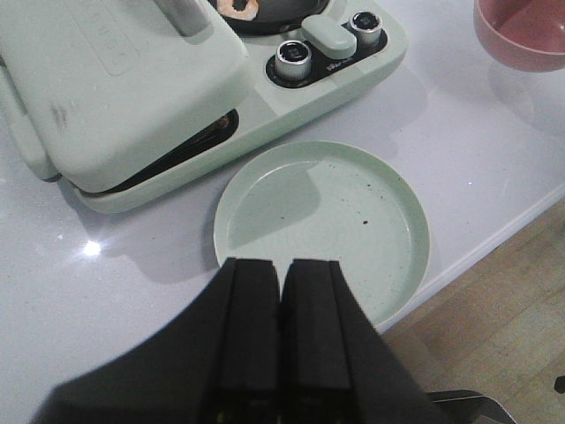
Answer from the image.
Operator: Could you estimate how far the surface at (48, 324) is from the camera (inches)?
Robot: Approximately 13.6 inches
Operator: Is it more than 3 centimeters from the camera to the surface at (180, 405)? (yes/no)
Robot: Yes
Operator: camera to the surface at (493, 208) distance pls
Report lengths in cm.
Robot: Approximately 40.9 centimeters
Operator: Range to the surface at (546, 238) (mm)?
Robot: Approximately 1265 millimeters
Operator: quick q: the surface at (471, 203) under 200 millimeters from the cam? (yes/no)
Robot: No
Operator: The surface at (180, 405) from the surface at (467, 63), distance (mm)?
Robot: Approximately 532 millimeters
